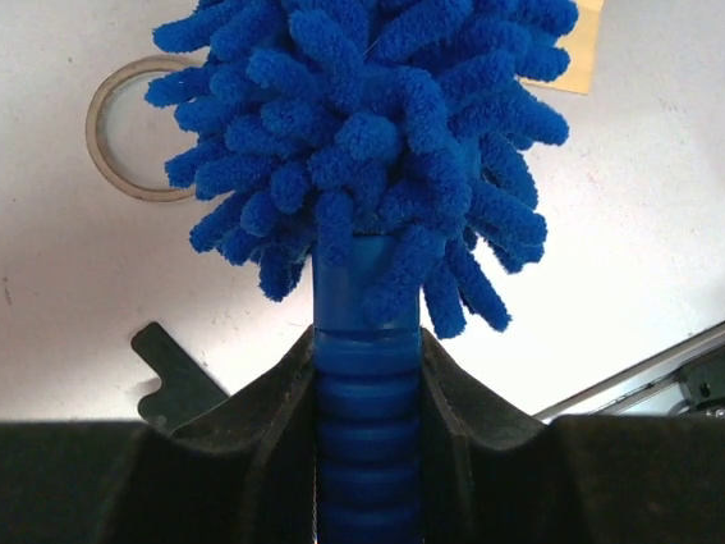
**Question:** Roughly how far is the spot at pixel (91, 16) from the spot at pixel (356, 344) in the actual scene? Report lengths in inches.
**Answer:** approx. 13.2 in

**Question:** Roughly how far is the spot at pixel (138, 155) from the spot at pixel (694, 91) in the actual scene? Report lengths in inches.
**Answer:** approx. 15.3 in

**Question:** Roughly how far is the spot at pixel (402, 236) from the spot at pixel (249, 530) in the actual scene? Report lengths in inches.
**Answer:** approx. 2.5 in

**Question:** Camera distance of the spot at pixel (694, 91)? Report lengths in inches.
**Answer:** approx. 14.0 in

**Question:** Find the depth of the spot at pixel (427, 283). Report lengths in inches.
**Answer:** approx. 4.4 in

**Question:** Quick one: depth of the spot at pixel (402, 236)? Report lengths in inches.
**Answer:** approx. 4.1 in

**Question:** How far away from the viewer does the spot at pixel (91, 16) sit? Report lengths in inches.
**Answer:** approx. 12.9 in

